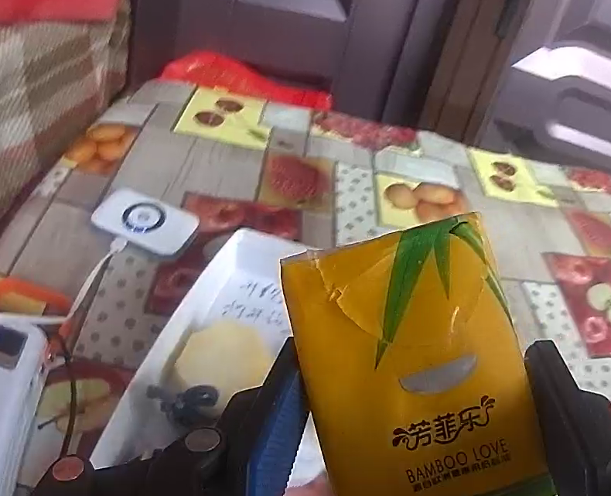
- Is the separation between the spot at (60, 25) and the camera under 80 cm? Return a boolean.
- True
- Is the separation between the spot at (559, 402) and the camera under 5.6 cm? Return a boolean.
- False
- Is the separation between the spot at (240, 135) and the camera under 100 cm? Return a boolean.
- True
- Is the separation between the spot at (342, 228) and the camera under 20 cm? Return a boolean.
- False
